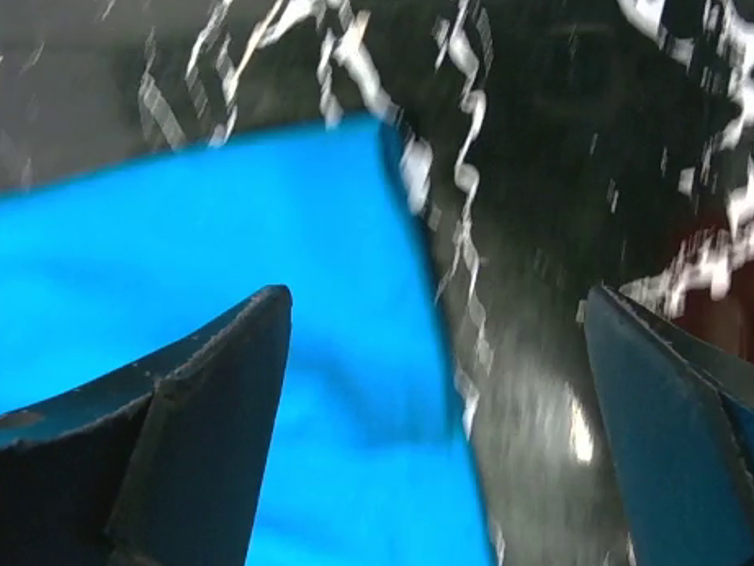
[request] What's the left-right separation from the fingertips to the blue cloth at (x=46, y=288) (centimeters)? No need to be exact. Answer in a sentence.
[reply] Measured left/right from the fingertips, the blue cloth at (x=46, y=288) sits 15 cm to the left.
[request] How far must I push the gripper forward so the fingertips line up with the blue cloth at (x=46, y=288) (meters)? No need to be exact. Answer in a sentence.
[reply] Ignoring sideways offset, the blue cloth at (x=46, y=288) is ahead of the fingertips along the gripper's axis by 0.05 m.
